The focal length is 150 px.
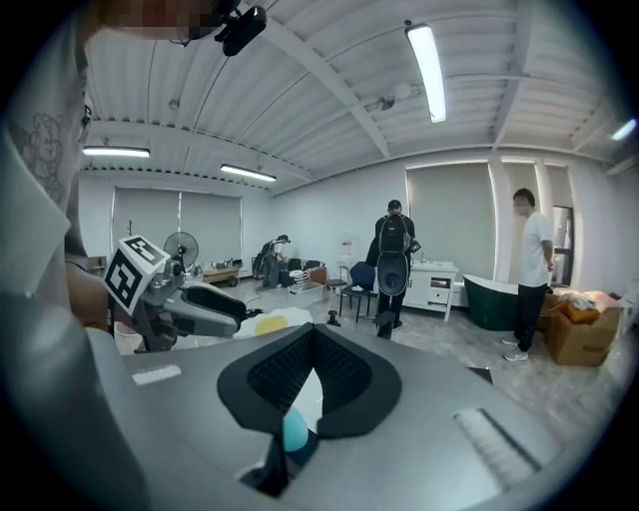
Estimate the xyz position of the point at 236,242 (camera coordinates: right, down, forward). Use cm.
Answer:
(-236.1, -30.0, 402.5)

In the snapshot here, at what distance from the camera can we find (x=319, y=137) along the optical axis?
206.8 centimetres

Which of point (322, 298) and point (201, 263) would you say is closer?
point (322, 298)

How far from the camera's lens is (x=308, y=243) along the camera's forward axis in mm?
3783

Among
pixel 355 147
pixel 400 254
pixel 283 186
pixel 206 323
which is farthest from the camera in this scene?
pixel 283 186

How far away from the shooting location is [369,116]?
1517 millimetres

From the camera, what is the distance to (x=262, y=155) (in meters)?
2.414

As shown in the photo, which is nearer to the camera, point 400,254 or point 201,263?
point 400,254

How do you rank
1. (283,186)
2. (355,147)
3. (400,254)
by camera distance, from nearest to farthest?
(400,254) → (355,147) → (283,186)

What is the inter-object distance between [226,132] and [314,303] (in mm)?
3152

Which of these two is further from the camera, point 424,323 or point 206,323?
point 424,323

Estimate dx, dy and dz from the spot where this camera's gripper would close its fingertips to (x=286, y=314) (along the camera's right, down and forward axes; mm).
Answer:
(-419, 771, 1777)

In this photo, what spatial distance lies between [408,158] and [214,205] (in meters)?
4.632

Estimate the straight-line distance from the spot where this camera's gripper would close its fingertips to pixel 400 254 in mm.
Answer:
1540

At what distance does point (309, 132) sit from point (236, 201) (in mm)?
2988

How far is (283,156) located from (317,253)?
2.244 metres

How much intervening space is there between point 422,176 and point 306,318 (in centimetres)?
296.1

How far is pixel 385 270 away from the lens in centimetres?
149.5

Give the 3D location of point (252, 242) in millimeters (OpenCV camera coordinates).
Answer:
(-1968, -310, 4271)

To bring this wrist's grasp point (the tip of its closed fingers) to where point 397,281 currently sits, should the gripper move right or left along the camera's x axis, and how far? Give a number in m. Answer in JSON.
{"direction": "right", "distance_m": 0.820}

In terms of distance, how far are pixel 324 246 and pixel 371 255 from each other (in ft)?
6.077

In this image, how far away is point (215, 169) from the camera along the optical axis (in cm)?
278.4

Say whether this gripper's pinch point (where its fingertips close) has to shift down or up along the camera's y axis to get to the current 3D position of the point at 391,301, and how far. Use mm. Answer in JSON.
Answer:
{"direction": "down", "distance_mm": 545}

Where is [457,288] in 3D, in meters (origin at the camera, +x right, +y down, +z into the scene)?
(2.129, 0.558, 1.790)

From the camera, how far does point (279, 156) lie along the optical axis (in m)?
2.605

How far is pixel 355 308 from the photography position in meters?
2.311

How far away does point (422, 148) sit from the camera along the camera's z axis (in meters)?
1.876
